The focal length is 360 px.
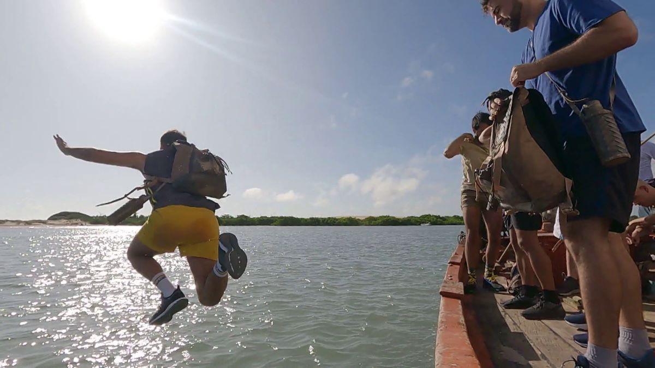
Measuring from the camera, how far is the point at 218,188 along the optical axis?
3.70 m

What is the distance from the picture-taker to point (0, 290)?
34.3 ft

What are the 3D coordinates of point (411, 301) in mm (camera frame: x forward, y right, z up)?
(7566, 1770, -2479)

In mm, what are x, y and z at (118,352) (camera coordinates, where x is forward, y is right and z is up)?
(5172, -3022, -2435)

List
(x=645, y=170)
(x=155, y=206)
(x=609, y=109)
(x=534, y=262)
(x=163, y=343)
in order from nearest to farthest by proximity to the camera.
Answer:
(x=609, y=109), (x=534, y=262), (x=155, y=206), (x=645, y=170), (x=163, y=343)

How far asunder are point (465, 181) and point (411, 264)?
9.79 meters

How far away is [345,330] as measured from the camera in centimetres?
577

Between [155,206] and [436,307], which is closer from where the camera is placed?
[155,206]

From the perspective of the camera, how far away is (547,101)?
2080 mm

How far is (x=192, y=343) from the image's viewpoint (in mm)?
5414

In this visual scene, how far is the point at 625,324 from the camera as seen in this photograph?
5.97ft

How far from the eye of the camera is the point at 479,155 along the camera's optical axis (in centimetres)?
455

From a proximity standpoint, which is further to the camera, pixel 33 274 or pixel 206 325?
pixel 33 274

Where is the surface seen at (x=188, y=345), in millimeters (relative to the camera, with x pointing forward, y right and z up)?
(5332, -2068, -2413)

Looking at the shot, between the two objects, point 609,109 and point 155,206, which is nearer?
point 609,109

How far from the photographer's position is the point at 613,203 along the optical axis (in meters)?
1.69

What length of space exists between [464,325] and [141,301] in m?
8.31

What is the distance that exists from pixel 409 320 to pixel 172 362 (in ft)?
12.3

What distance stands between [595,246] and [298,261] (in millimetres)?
14722

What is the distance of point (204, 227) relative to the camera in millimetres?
3660

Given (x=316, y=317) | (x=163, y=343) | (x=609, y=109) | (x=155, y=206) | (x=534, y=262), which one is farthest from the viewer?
(x=316, y=317)

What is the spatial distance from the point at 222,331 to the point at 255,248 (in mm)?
18659

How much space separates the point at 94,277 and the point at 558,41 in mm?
14883
